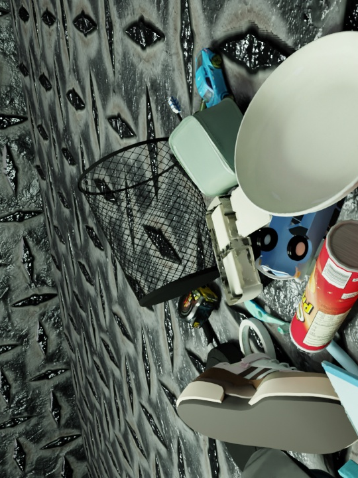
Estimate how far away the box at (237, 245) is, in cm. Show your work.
Edge pixels: (222, 196), (243, 302)
Actual span ≈ 14.3 cm
Span in the image = √((243 - 222)² + (302 - 196)²) = 108 px
Focal length ≈ 610 px
Depth = focal length × actual span / span in the image = 610 × 14.3 / 108 = 80.8 cm
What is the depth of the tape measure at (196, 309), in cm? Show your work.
Edge pixels: (181, 318), (213, 286)
Actual span ≈ 7.5 cm
Span in the image = √((213 - 181)² + (318 - 286)²) = 45 px
Depth = focal length × actual span / span in the image = 610 × 7.5 / 45 = 101.7 cm
